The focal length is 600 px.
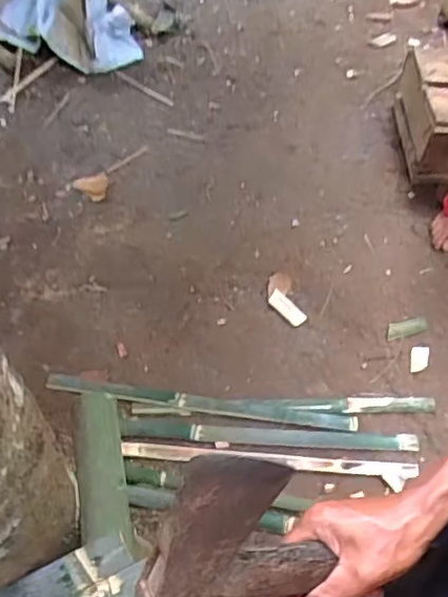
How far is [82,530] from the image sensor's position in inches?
24.18

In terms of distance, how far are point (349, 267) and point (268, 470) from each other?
1346mm

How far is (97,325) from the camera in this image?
160.0cm

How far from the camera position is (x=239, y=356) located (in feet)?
5.036

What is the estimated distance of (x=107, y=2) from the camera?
7.002 ft

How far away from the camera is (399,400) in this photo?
141.6cm

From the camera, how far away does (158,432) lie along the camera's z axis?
1.396m

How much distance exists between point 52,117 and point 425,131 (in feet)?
3.633

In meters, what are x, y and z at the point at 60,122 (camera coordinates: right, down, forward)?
(-0.471, -0.487, 2.022)

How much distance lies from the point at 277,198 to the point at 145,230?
377mm

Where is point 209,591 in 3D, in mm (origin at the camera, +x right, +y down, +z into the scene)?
(-10, 178, 337)

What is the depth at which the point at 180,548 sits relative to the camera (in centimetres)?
31.6

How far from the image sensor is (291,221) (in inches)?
68.01

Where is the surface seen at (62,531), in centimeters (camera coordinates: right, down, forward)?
(-16.6, 24.0, 59.4)

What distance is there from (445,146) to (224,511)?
5.326 ft

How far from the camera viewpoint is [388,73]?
1.987 metres

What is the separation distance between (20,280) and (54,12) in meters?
0.875
